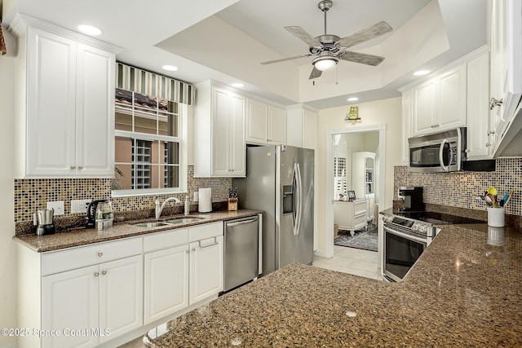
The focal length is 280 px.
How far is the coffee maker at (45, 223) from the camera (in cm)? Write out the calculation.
Opposite edges: (44, 208), (44, 235)
Real size ≈ 21.1 cm
Size in pixels = 235 − 208 = 27 px
Distance from the camera = focal length × real size / size in pixels = 280 × 21.1 / 27 = 218.8 cm
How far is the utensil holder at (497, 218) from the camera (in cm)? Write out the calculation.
Opposite edges: (495, 207), (495, 227)
Real size ≈ 17.3 cm
Size in pixels = 227 − 207 = 20 px
Distance from the camera = focal length × real size / size in pixels = 280 × 17.3 / 20 = 242.2 cm
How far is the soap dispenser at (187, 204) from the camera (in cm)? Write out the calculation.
Opposite edges: (186, 195), (186, 215)
Real size ≈ 23.9 cm
Size in pixels = 215 − 195 = 20 px
Distance from the camera = focal length × real size / size in pixels = 280 × 23.9 / 20 = 334.6 cm
